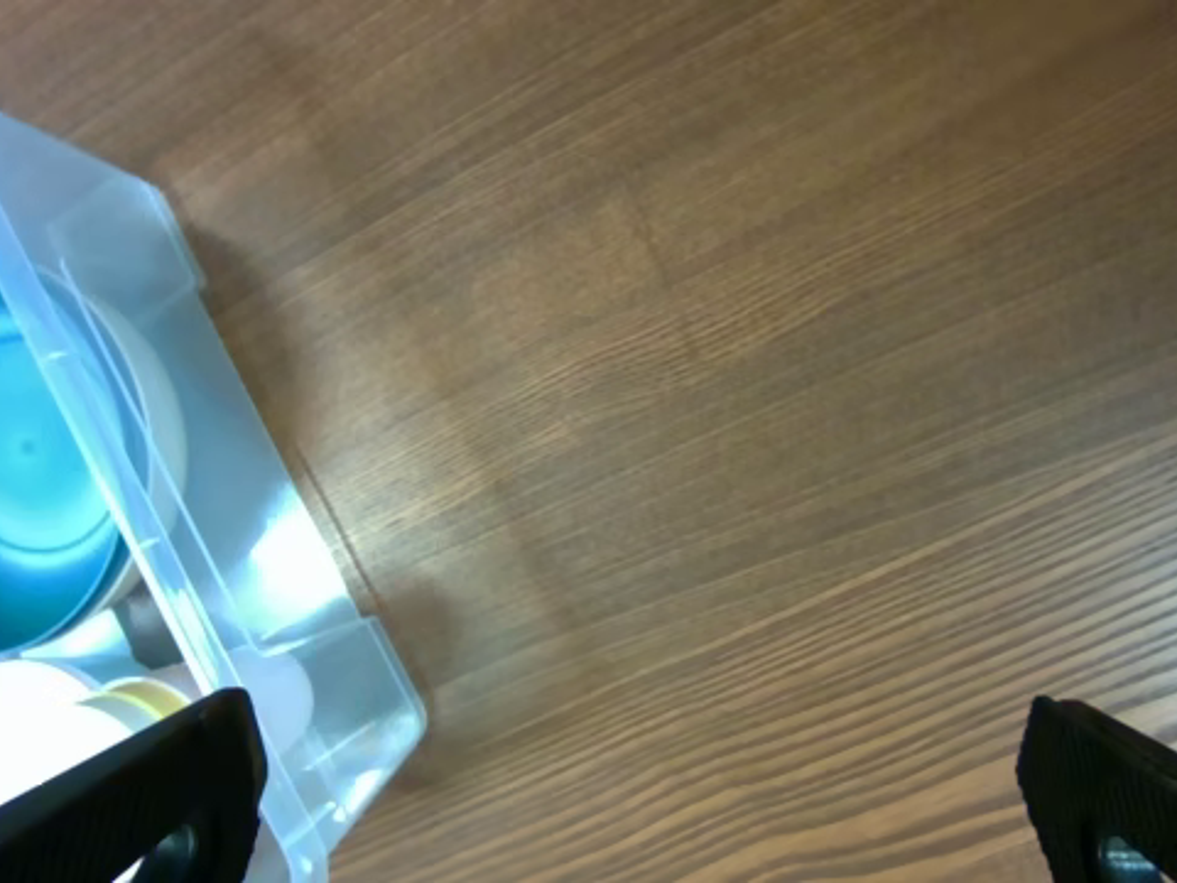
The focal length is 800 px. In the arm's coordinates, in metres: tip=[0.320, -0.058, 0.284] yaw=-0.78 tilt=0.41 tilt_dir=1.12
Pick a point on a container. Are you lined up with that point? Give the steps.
Container: at (241, 616)
Where the gripper would land: (752, 489)
Gap right in the picture ≈ -0.205 m
Gap up in the picture ≈ -0.048 m
Picture right, in the arm's axes = (cos(yaw), sin(yaw)) = (cos(-0.78), sin(-0.78)) = (0.711, -0.703)
Picture up, in the arm's axes = (-sin(yaw), cos(yaw)) = (0.703, 0.711)
Move = gap right × picture right + gap up × picture up = -0.205 × (0.711, -0.703) + (-0.048) × (0.703, 0.711) = (-0.179, 0.110) m
Target = tip + move = (0.320, -0.058) + (-0.179, 0.110) = (0.141, 0.052) m
Distance to move = √((-0.179)² + 0.110²) = 0.210 m
Lined up (within 0.02 m)? 0.210 ≥ 0.02, so no
